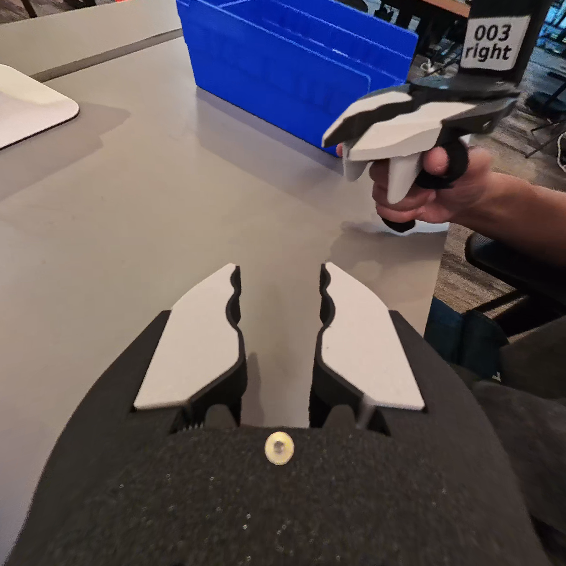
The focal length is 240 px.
the spot at pixel 323,74 camera range (cm)	27.3
the spot at pixel 421,232 camera range (cm)	30.3
the spot at pixel 559,10 camera range (cm)	390.8
the spot at pixel 334,342 camera range (cm)	7.8
the spot at pixel 421,256 camera range (cm)	28.2
the spot at pixel 227,159 camera range (cm)	31.1
the spot at pixel 43,399 camera distance (cm)	16.3
